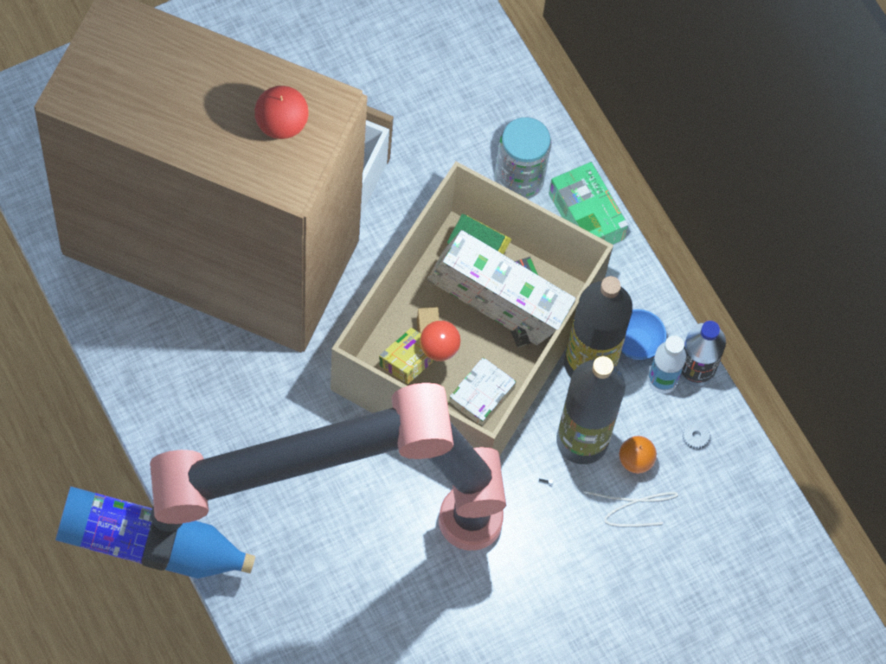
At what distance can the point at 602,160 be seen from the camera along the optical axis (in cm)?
522.8

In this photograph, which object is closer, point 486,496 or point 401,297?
point 486,496

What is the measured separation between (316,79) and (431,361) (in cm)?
55.5

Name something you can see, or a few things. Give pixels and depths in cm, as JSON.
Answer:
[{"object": "bottle", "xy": [703, 353], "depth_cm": 418.3}]

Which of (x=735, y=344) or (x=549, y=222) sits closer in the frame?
(x=549, y=222)

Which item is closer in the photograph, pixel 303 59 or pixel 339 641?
pixel 339 641

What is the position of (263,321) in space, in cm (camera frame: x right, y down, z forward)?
(-29.7, -1.8, 422.5)

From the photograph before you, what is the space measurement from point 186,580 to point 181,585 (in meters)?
0.014

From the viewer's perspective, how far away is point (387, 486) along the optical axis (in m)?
4.189

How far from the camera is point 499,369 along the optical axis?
4252mm

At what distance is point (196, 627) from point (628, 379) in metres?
1.028

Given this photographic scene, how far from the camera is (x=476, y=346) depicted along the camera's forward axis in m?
4.297

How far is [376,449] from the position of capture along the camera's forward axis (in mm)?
3732

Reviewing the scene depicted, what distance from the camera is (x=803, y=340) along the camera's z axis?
479.5 cm

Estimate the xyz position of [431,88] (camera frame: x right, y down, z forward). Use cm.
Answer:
(-2.1, -42.9, 449.8)

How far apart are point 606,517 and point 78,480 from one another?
1.193 m

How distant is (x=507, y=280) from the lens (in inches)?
162.66

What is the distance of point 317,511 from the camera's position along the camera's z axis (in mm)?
4164
